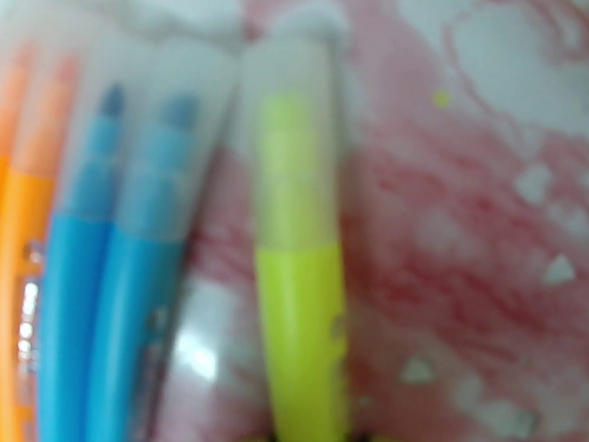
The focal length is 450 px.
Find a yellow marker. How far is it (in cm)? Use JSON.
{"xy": [302, 331], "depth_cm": 7.6}
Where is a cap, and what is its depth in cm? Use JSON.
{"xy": [292, 152], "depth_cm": 7.6}
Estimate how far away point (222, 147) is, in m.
0.084
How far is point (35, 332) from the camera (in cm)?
8.2
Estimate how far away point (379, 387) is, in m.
0.090
